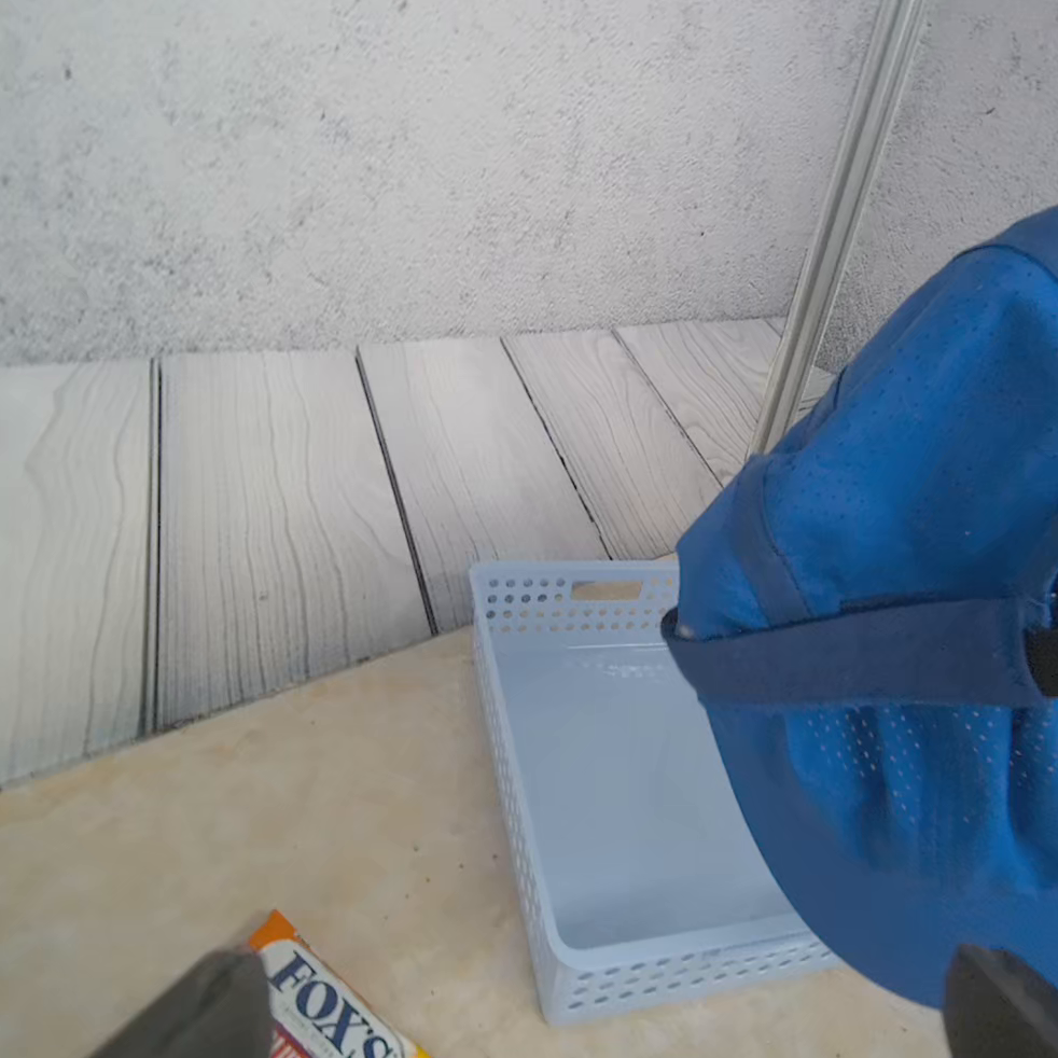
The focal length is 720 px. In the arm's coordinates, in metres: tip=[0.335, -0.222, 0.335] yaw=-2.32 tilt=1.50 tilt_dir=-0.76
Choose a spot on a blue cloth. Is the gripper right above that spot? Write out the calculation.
Blue cloth: at (980, 501)
Spot straight below the gripper: below the picture
Error right in the picture ≈ 0.077 m
Error up in the picture ≈ 0.080 m
Picture right, in the arm's axes = (cos(yaw), sin(yaw)) = (cos(-2.32), sin(-2.32)) = (-0.681, -0.732)
Picture up, in the arm's axes = (-sin(yaw), cos(yaw)) = (0.732, -0.681)
Move = error right × picture right + error up × picture up = 0.077 × (-0.681, -0.732) + 0.080 × (0.732, -0.681) = (0.006, -0.111) m
New position = tip + move = (0.335, -0.222) + (0.006, -0.111) = (0.341, -0.333) m
Length of the move = √(0.006² + (-0.111)²) = 0.111 m
Lined up (within 0.02 m)? 0.111 ≥ 0.02, so no
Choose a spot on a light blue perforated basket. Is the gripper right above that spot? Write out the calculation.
Light blue perforated basket: at (657, 909)
Spot straight below the gripper: below the picture
Error right in the picture ≈ 0.105 m
Error up in the picture ≈ 0.231 m
Picture right, in the arm's axes = (cos(yaw), sin(yaw)) = (cos(-2.32), sin(-2.32)) = (-0.681, -0.732)
Picture up, in the arm's axes = (-sin(yaw), cos(yaw)) = (0.732, -0.681)
Move = error right × picture right + error up × picture up = 0.105 × (-0.681, -0.732) + 0.231 × (0.732, -0.681) = (0.098, -0.234) m
New position = tip + move = (0.335, -0.222) + (0.098, -0.234) = (0.433, -0.456) m
Length of the move = √(0.098² + (-0.234)²) = 0.254 m
Lined up (within 0.02 m)? 0.254 ≥ 0.02, so no
